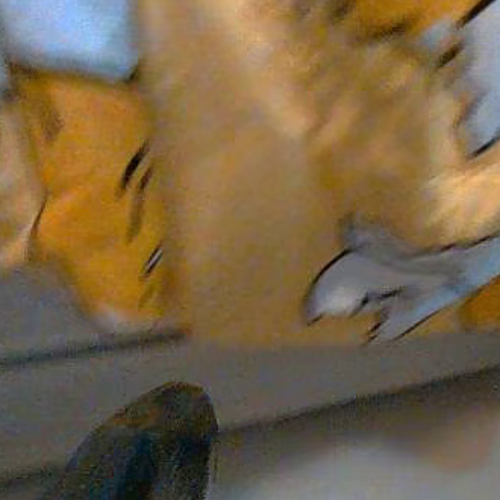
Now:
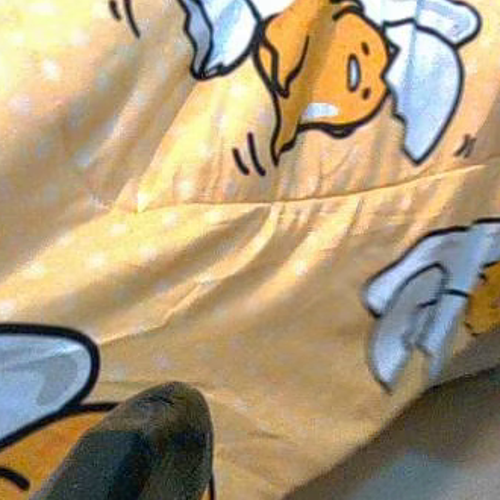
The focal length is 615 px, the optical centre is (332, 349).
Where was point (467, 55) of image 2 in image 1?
out of view
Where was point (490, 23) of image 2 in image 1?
out of view
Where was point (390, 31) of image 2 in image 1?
out of view
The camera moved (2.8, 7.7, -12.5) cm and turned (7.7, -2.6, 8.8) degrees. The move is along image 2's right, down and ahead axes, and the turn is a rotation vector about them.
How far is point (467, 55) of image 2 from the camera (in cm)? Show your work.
In image 1: out of view, so can't triangulate
Depth by eye ≈ 54.4 cm
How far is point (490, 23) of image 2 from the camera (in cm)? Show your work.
In image 1: out of view, so can't triangulate
Depth by eye ≈ 56.1 cm
